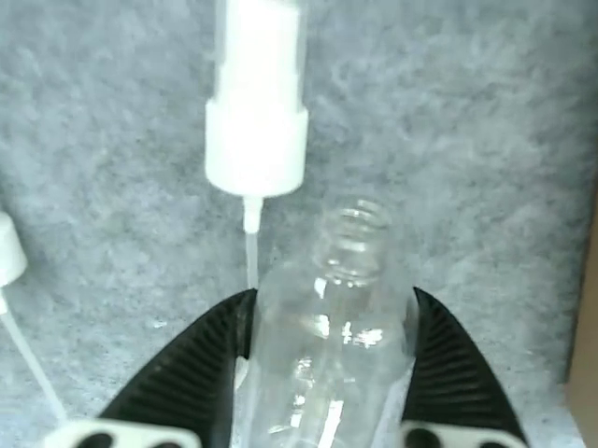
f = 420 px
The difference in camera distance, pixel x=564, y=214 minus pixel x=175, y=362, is 2.2 cm.
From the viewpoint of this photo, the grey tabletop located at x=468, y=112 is 9.9 cm away.
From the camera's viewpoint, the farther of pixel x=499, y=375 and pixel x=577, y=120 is pixel x=499, y=375.
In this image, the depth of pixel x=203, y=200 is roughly 11.8 cm.
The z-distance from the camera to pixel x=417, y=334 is 10.8 cm.
